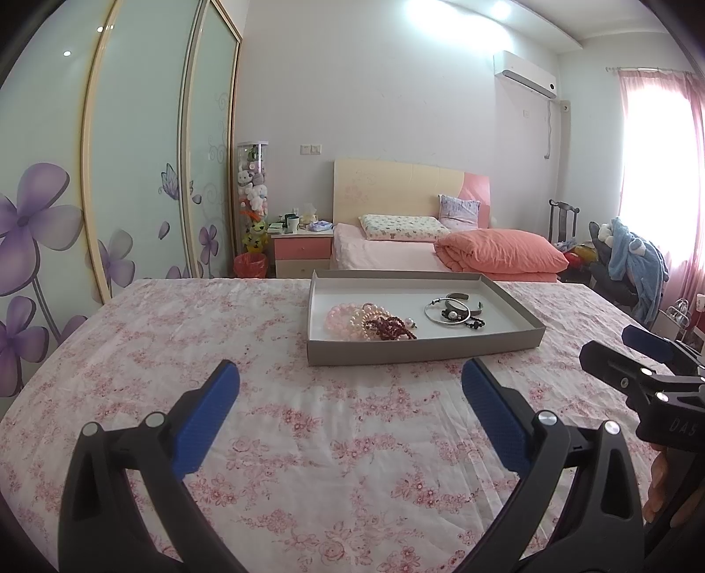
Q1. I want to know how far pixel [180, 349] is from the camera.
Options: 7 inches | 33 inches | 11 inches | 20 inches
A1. 11 inches

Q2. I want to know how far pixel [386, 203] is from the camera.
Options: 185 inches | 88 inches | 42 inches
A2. 88 inches

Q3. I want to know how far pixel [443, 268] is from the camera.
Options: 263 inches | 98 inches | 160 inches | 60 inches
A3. 60 inches

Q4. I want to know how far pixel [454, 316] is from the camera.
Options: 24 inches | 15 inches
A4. 15 inches

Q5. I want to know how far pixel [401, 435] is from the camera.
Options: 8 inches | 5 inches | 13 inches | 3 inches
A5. 8 inches

